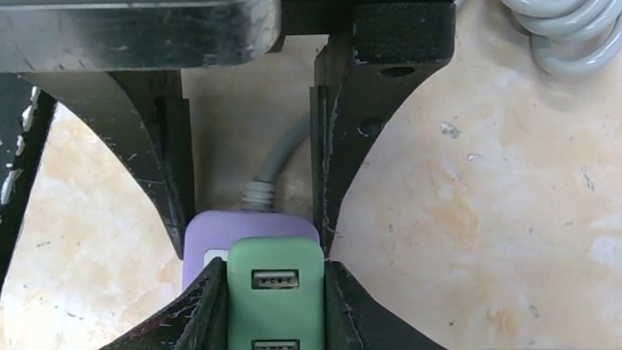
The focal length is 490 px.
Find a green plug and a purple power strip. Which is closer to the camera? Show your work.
Green plug: at (276, 265), depth: about 12.7 cm
Purple power strip: at (219, 227), depth: about 17.5 cm
Comparison: 12.7 < 17.5
Closer: green plug
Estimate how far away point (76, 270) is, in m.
0.205
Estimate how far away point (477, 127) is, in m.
0.212
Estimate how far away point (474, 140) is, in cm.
21.2
